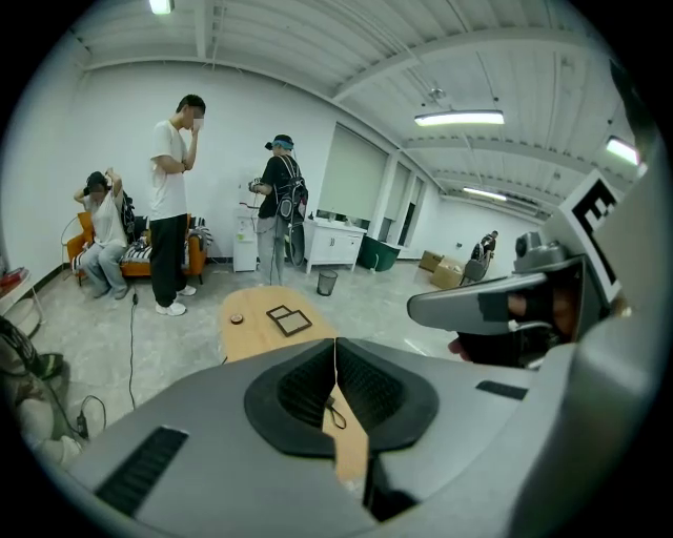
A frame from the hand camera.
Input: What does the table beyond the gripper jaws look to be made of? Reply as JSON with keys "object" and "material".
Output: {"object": "table", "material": "wood or wood-look board"}
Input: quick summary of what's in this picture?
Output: A fisheye view past a grey gripper with black jaws shows a light tabletop with a few small items on it, and several people standing or sitting in a white-walled room.
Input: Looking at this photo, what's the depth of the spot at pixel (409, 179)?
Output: The spot at pixel (409, 179) sits about 3.73 metres away.
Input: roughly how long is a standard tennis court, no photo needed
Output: About 23.8 m (78 ft)
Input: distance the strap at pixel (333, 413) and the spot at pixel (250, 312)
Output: Around 0.58 metres, point to point.
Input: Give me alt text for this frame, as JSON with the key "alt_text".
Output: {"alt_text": "Wide-angle view from a gripper in a bright indoor room, with people in the background and cardboard boxes on the floor"}
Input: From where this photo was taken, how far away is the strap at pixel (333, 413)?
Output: 0.39 metres.
